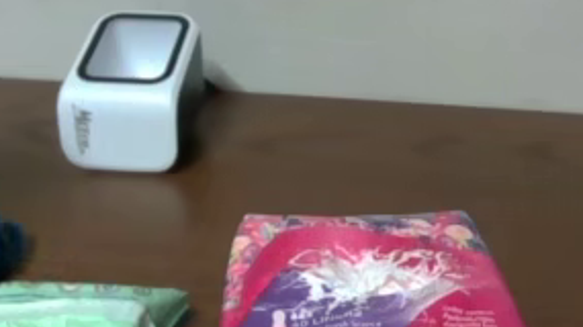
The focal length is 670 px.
Operator: Please tell me whether the point at x=569, y=56 or the point at x=248, y=201 is farther from the camera.
Robot: point at x=569, y=56
Operator: Which is closer: the point at x=506, y=92, the point at x=223, y=317?
Robot: point at x=223, y=317
Operator: Pick the nearer of the point at x=35, y=201 and the point at x=297, y=268.
Robot: point at x=297, y=268
